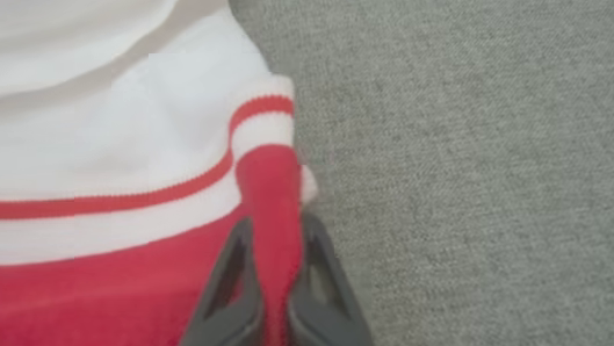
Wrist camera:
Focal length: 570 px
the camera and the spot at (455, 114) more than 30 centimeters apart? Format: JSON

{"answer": false}

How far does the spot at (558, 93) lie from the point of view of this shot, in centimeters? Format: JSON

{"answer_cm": 13.9}

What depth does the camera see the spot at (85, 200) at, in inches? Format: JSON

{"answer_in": 4.9}

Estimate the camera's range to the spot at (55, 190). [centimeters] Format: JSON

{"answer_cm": 12.5}

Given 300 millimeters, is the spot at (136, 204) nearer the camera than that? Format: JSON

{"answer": true}

